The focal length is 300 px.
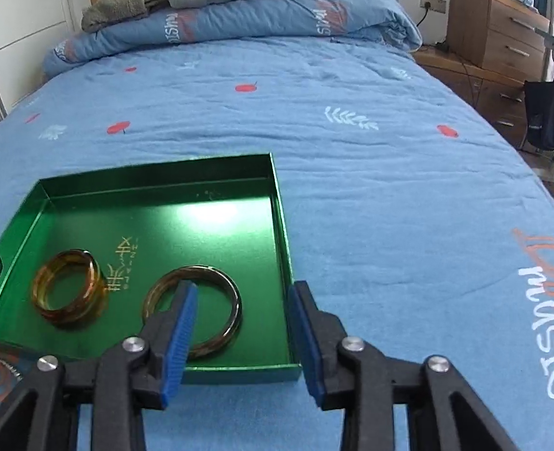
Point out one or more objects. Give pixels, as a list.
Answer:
- wide amber bangle (55, 305)
- thinner amber bangle (232, 322)

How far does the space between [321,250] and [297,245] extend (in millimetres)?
22

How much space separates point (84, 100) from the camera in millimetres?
568

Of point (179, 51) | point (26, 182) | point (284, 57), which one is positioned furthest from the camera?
point (179, 51)

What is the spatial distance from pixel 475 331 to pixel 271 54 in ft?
2.586

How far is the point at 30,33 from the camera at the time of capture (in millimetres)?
874

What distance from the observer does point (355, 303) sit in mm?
226

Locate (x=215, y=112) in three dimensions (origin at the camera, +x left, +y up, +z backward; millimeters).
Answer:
(100, 188, -460)

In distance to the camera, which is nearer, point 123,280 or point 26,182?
point 123,280

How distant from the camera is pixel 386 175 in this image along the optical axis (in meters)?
0.344

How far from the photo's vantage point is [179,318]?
9.3 cm

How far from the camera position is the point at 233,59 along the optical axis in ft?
2.288

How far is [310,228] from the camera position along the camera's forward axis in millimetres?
283

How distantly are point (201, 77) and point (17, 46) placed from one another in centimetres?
122.8

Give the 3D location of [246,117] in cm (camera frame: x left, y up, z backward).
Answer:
(4.7, 17.1, -44.8)

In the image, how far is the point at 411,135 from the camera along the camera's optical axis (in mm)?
419

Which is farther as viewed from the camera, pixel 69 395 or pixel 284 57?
pixel 284 57

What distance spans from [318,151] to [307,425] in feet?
1.040
